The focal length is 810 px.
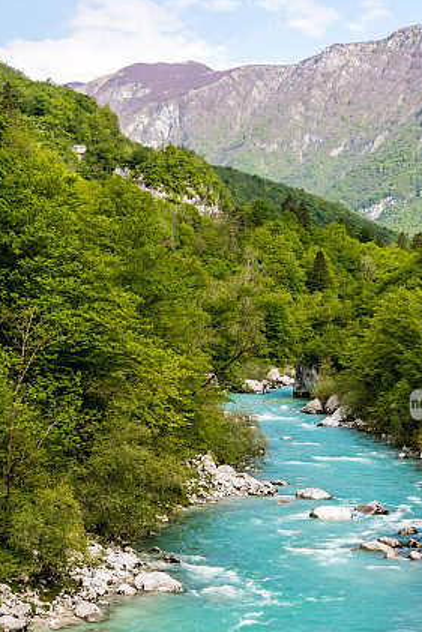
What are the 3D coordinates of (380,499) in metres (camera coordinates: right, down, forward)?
(8.71, 9.39, 40.67)

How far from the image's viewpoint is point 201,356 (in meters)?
43.7

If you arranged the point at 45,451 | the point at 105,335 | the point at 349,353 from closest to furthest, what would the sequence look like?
the point at 45,451 → the point at 105,335 → the point at 349,353

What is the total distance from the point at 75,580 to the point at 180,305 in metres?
20.4

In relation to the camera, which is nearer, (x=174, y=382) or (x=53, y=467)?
(x=53, y=467)

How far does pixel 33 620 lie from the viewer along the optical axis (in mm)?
24368

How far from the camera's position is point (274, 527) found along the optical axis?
116ft

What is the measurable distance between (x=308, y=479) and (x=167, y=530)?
1256 centimetres

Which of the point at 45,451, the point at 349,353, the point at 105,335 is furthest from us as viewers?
the point at 349,353

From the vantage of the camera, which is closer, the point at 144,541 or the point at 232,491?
the point at 144,541

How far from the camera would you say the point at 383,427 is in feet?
205

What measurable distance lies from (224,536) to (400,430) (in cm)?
2730

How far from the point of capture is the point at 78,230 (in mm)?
40811

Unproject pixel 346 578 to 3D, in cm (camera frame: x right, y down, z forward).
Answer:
(489, 950, 2845)

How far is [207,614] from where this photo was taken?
989 inches

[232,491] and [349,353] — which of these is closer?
[232,491]

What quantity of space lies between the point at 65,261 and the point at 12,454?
1083 centimetres

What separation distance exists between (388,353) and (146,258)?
2826cm

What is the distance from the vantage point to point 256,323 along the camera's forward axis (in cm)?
5622

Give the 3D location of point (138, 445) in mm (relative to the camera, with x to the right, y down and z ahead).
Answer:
(-3125, 5614, 35013)

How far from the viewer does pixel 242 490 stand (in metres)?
42.7

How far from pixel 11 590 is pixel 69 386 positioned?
36.0 ft

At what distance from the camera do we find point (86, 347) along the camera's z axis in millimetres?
35128
